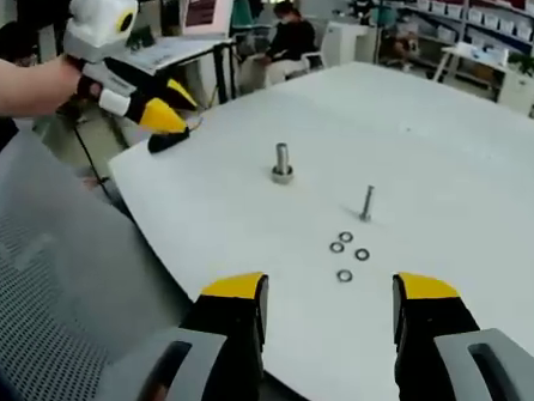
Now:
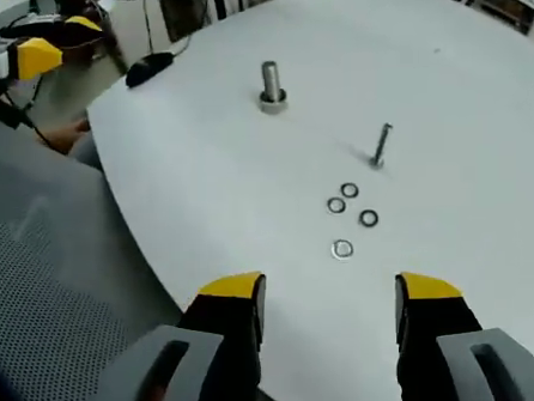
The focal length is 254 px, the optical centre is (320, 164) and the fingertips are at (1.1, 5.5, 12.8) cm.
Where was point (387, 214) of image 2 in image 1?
[377, 252]
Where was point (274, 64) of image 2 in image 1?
[285, 145]
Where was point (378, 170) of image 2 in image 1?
[368, 223]
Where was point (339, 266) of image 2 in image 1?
[340, 289]
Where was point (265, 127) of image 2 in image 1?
[276, 195]
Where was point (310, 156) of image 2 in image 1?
[314, 214]
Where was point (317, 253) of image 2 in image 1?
[322, 280]
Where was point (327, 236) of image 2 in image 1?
[330, 268]
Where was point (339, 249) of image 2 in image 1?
[341, 276]
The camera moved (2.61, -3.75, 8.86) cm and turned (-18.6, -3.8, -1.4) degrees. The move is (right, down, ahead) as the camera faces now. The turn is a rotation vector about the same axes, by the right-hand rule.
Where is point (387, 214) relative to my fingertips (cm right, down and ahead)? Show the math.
Match in image 1: (377, 252)
Lens distortion: too large to triangulate
Estimated depth ≈ 23.6 cm
Right of the camera ≈ 6.4 cm
Down from the camera ≈ 4.9 cm
From the fingertips = (right, down, depth) - fingertips = (6.4, 4.9, 23.6) - (1.1, 5.5, 12.8) = (5.3, -0.6, 10.8) cm
Is that point where the fingertips would close? no
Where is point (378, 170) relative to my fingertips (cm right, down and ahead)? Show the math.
Match in image 1: (368, 223)
Lens distortion: small
Corrected for the turn = (368, 223) rotated by (18.6, 3.8, 1.4) degrees = (384, 141)
Shift in y = 141 - 170 = -29 px
Pixels from centre = 141 - 164 = -23 px
Depth = (focal length × move down - pixels from centre × move ahead) / shift = (254 × (-3.75) - (-23) × 8.86) / (-29) = (-952.5 - (-203.78)) / (-29) = -748.72 / (-29) = 25.8 cm
Right of the camera = (x - centre x) × depth / focal length = (378 - 320) × 25.8 / 254 = 5.9 cm
Down from the camera = (y - centre y) × depth / focal length = (170 - 164) × 25.8 / 254 = 0.6 cm
From the fingertips = (right, down, depth) - fingertips = (5.9, 0.6, 25.8) - (1.1, 5.5, 12.8) = (4.8, -4.9, 13.0) cm
Is that point where the fingertips would close? no
